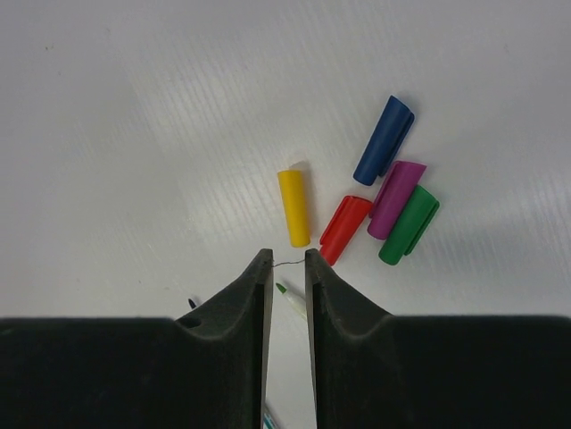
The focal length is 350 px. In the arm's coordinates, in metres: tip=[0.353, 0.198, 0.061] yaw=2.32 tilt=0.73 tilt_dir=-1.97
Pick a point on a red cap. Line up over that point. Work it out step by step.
Red cap: at (351, 212)
Going straight down, the gripper lands at: (319, 228)
Gap right in the image ~ 0.018 m
Gap up in the image ~ 0.012 m
Image right, in the arm's axes = (cos(yaw), sin(yaw)) = (cos(2.32), sin(2.32)) = (-0.681, 0.732)
Image up, in the arm's axes = (-sin(yaw), cos(yaw)) = (-0.732, -0.681)
Move = gap right * image right + gap up * image up = 0.018 * (-0.681, 0.732) + 0.012 * (-0.732, -0.681) = (-0.021, 0.005) m
New position = tip + move = (0.353, 0.198) + (-0.021, 0.005) = (0.332, 0.203) m
Length of the move = sqrt((-0.021)**2 + 0.005**2) = 0.022 m
Lined up before the move (within 0.02 m)? 0.022 >= 0.02, so no
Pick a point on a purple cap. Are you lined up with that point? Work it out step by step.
Purple cap: at (403, 176)
Going straight down, the gripper lands at: (319, 228)
Gap right in the image ~ 0.043 m
Gap up in the image ~ 0.031 m
Image right, in the arm's axes = (cos(yaw), sin(yaw)) = (cos(2.32), sin(2.32)) = (-0.681, 0.732)
Image up, in the arm's axes = (-sin(yaw), cos(yaw)) = (-0.732, -0.681)
Move = gap right * image right + gap up * image up = 0.043 * (-0.681, 0.732) + 0.031 * (-0.732, -0.681) = (-0.052, 0.010) m
New position = tip + move = (0.353, 0.198) + (-0.052, 0.010) = (0.301, 0.208) m
Length of the move = sqrt((-0.052)**2 + 0.010**2) = 0.053 m
Lined up (within 0.02 m)? 0.053 >= 0.02, so no
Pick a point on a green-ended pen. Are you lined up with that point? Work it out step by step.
Green-ended pen: at (298, 303)
Going straight down, the gripper lands at: (319, 228)
Gap right in the image ~ -0.011 m
Gap up in the image ~ -0.046 m
Image right, in the arm's axes = (cos(yaw), sin(yaw)) = (cos(2.32), sin(2.32)) = (-0.681, 0.732)
Image up, in the arm's axes = (-sin(yaw), cos(yaw)) = (-0.732, -0.681)
Move = gap right * image right + gap up * image up = -0.011 * (-0.681, 0.732) + (-0.046) * (-0.732, -0.681) = (0.041, 0.023) m
New position = tip + move = (0.353, 0.198) + (0.041, 0.023) = (0.394, 0.221) m
Length of the move = sqrt(0.041**2 + 0.023**2) = 0.047 m
Lined up (within 0.02 m)? 0.047 >= 0.02, so no
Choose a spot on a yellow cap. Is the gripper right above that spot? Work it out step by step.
Yellow cap: at (290, 179)
Going straight down, the gripper lands at: (319, 228)
Gap right in the image ~ -0.013 m
Gap up in the image ~ 0.029 m
Image right, in the arm's axes = (cos(yaw), sin(yaw)) = (cos(2.32), sin(2.32)) = (-0.681, 0.732)
Image up, in the arm's axes = (-sin(yaw), cos(yaw)) = (-0.732, -0.681)
Move = gap right * image right + gap up * image up = -0.013 * (-0.681, 0.732) + 0.029 * (-0.732, -0.681) = (-0.012, -0.029) m
New position = tip + move = (0.353, 0.198) + (-0.012, -0.029) = (0.341, 0.169) m
Length of the move = sqrt((-0.012)**2 + (-0.029)**2) = 0.031 m
Lined up (within 0.02 m)? 0.031 >= 0.02, so no
